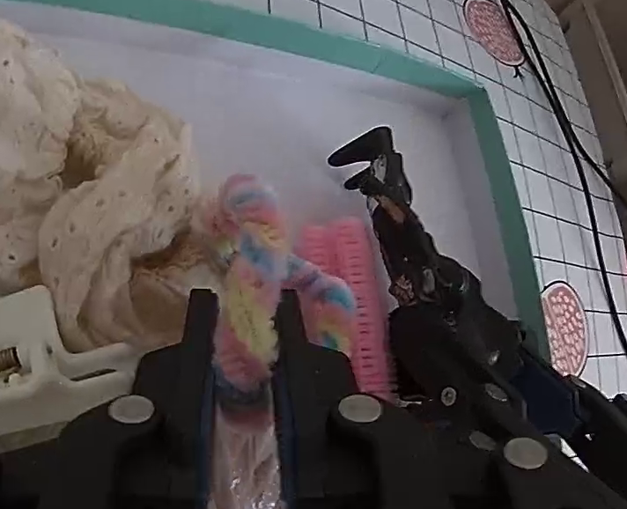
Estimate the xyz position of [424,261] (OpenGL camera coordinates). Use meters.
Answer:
(0.038, -0.003, -0.181)

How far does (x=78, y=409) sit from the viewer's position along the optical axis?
0.333 feet

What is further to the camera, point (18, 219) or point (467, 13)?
point (467, 13)

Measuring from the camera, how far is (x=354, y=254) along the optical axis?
0.602ft

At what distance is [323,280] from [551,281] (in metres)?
0.209

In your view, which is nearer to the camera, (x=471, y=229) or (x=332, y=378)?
(x=332, y=378)

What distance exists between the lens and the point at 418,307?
18.1cm

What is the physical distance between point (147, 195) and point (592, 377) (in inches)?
11.49

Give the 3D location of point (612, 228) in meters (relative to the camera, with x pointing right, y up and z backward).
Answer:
(0.226, 0.011, -0.363)

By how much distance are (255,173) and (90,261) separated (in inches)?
3.74

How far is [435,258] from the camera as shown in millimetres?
182

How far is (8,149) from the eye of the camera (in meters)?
0.103

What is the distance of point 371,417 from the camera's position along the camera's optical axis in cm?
8.1

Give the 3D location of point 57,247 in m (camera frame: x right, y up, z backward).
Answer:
(-0.056, 0.000, -0.110)

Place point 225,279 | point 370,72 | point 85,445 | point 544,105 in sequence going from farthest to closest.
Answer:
point 544,105 → point 370,72 → point 225,279 → point 85,445

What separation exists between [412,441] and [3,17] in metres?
0.167

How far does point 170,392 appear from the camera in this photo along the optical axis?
86 mm

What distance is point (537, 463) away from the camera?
7.2 centimetres

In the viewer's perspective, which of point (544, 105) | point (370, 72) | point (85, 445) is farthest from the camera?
point (544, 105)

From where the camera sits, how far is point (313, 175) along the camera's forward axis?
0.211 metres

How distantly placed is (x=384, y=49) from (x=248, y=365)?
0.510 feet

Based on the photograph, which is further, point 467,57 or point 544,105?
point 544,105

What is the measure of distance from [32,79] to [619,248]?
39.2cm
